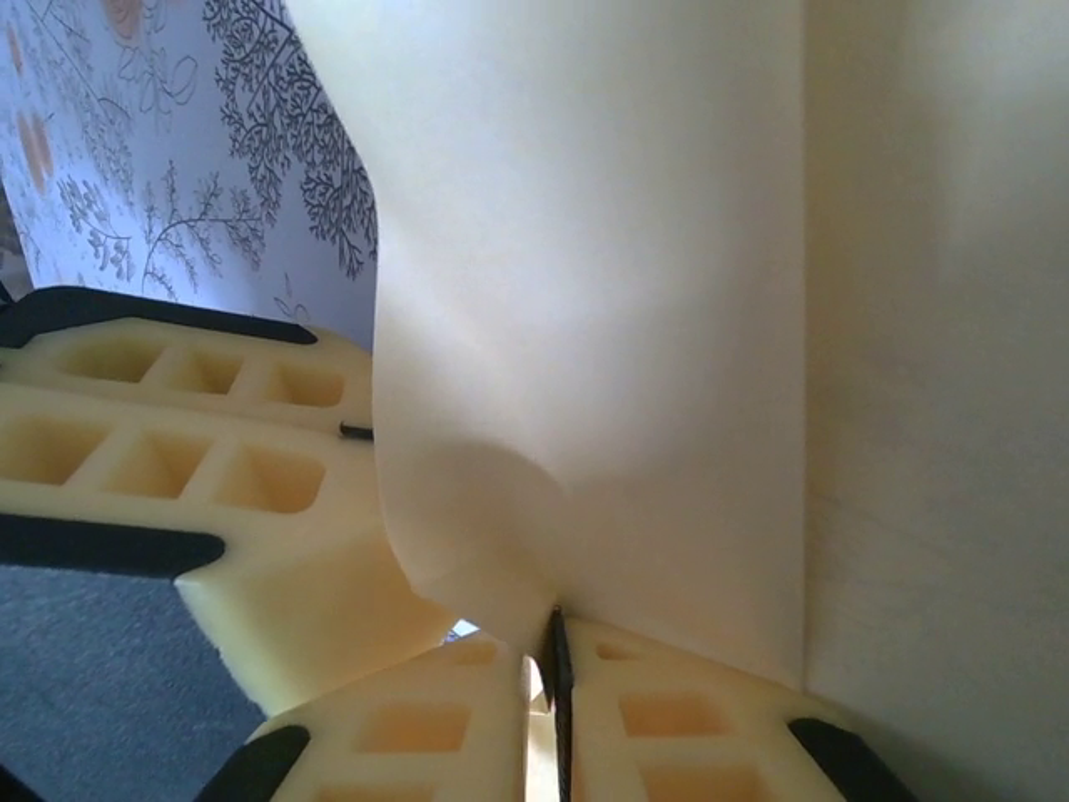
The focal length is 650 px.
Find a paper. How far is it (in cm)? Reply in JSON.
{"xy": [585, 167], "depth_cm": 6.0}
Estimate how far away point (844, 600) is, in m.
0.062
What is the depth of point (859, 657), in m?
0.062
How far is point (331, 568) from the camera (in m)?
0.067
